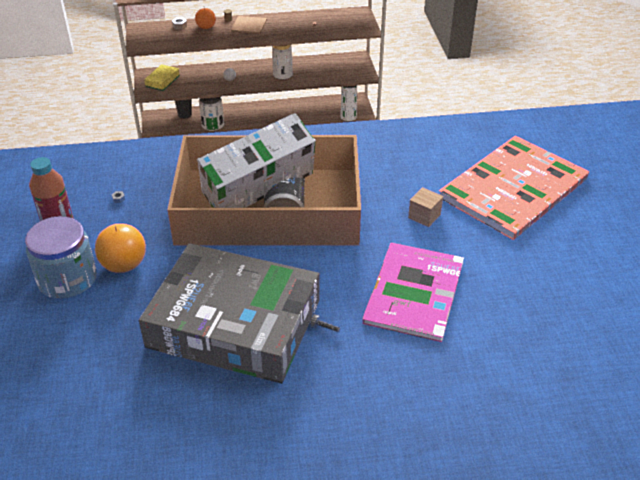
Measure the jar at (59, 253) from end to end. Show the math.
Real size ≈ 12.0 cm
Opposite edges: (48, 218), (73, 295)
Apparent size = √((73 - 48)² + (295 - 218)²) = 81 px
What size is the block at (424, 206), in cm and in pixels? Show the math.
Real size ≈ 5.6 cm
Opposite edges: (418, 222), (431, 191)
Apparent size = √((431 - 418)² + (222 - 191)²) = 34 px
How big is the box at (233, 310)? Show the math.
Real size ≈ 21.5 cm
Opposite edges: (158, 291), (305, 329)
Apparent size = √((305 - 158)² + (329 - 291)²) = 152 px
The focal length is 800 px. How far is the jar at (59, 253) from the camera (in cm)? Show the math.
Depth = focal length · real size / apparent size = 800 · 12.0 / 81 = 118.5 cm
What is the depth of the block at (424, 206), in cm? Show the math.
Depth = focal length · real size / apparent size = 800 · 5.6 / 34 = 131.8 cm
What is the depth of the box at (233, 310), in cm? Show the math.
Depth = focal length · real size / apparent size = 800 · 21.5 / 152 = 113.2 cm
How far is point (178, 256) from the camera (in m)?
1.28
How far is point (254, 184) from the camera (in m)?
1.27
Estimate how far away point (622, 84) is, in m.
3.43
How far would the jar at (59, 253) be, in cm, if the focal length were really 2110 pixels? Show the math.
Depth = focal length · real size / apparent size = 2110 · 12.0 / 81 = 312.6 cm
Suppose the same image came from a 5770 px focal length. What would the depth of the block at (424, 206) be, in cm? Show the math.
Depth = focal length · real size / apparent size = 5770 · 5.6 / 34 = 950.4 cm
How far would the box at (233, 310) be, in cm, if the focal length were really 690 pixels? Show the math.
Depth = focal length · real size / apparent size = 690 · 21.5 / 152 = 97.6 cm
